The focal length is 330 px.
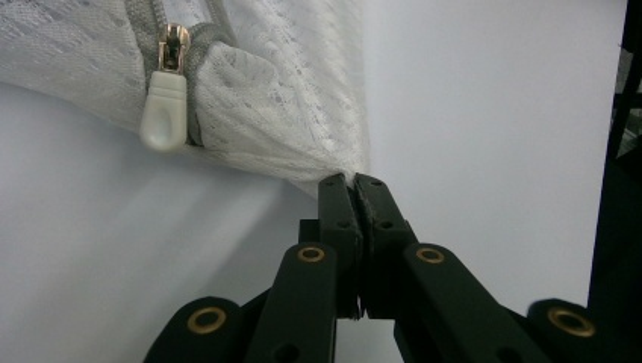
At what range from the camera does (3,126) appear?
10.5 cm

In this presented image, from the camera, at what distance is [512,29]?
0.611ft

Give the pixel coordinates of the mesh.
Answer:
(288,114)

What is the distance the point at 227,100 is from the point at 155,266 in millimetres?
57

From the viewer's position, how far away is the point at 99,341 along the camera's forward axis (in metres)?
0.092

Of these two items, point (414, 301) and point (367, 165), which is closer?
point (414, 301)

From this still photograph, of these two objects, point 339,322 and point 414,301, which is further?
point 339,322

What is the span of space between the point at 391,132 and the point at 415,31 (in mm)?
62

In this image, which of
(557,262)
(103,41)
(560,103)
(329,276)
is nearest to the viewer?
(329,276)

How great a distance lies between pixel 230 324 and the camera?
54 millimetres

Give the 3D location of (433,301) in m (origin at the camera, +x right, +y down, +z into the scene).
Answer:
(0.020, 0.021, 0.057)

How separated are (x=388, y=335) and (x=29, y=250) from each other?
11.5cm

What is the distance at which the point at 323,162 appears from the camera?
0.105m

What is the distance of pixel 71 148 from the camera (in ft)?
0.353

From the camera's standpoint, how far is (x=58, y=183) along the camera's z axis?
10.3 centimetres

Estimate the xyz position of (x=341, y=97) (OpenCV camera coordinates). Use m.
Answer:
(0.007, -0.031, 0.120)

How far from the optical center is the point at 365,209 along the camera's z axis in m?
0.086

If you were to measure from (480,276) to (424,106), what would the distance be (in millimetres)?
76
